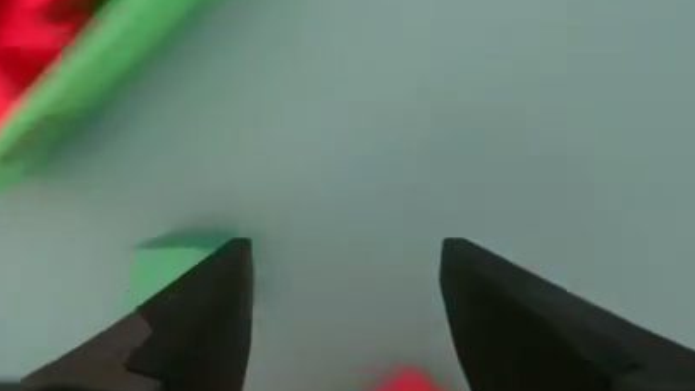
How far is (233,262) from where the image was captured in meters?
0.091

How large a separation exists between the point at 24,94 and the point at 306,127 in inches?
3.81

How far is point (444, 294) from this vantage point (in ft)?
0.345

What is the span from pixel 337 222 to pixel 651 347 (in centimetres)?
14.4

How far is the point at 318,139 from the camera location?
7.95 inches

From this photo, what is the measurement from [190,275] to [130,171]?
0.466 feet

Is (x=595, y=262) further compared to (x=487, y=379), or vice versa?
(x=595, y=262)

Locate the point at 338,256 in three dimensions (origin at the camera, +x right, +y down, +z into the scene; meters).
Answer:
(-0.004, 0.023, 0.207)

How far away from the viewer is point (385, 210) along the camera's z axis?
0.203 metres

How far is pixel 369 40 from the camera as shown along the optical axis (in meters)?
0.195

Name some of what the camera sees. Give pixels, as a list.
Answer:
- green cube (185, 265)

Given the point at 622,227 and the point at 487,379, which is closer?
the point at 487,379

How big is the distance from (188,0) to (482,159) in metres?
0.117

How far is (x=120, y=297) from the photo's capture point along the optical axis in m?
0.220

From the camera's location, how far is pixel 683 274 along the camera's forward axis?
195 mm

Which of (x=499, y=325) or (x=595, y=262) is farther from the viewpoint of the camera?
(x=595, y=262)

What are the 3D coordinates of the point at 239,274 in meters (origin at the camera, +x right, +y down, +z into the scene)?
(-0.017, 0.013, 0.088)

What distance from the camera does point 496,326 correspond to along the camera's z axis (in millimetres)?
84
